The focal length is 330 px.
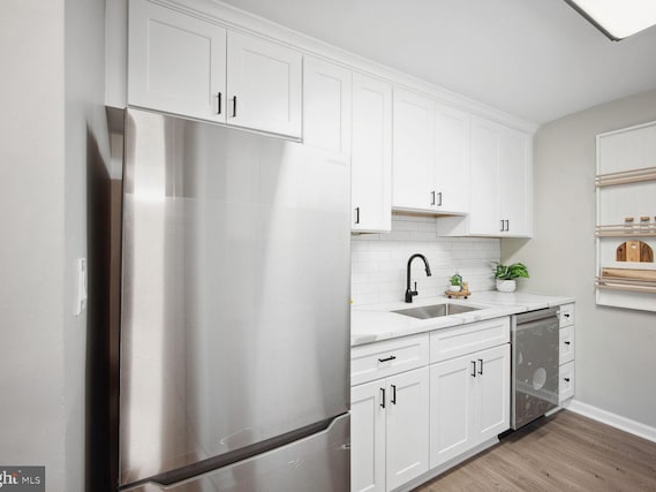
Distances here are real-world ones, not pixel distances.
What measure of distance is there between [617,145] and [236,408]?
317 cm

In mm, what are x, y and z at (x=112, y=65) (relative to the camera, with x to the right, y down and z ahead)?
(-885, -745, 1360)

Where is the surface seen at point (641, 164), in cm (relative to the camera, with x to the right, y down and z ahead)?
(230, -60, 234)

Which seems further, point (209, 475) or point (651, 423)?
point (651, 423)

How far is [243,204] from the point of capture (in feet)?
3.47

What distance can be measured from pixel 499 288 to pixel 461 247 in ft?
1.77

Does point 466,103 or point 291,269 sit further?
point 466,103

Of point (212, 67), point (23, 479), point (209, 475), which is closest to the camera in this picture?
point (23, 479)

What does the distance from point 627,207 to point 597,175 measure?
0.34 m

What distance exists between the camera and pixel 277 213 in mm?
1119

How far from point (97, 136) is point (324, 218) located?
2.59 feet

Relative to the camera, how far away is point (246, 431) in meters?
1.05

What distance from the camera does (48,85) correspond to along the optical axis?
569mm

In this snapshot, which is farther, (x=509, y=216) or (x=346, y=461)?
(x=509, y=216)

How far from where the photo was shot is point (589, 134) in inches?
104

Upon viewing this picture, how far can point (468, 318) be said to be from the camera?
6.41 feet

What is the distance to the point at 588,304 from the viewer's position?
2.62 m

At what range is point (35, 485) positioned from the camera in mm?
569

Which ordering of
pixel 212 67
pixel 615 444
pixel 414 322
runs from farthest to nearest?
pixel 615 444, pixel 414 322, pixel 212 67

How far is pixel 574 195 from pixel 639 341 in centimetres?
121

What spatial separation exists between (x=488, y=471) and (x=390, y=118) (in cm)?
227

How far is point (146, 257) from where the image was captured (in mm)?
915

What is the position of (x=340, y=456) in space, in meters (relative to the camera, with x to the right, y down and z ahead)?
(0.05, 0.83, 1.28)
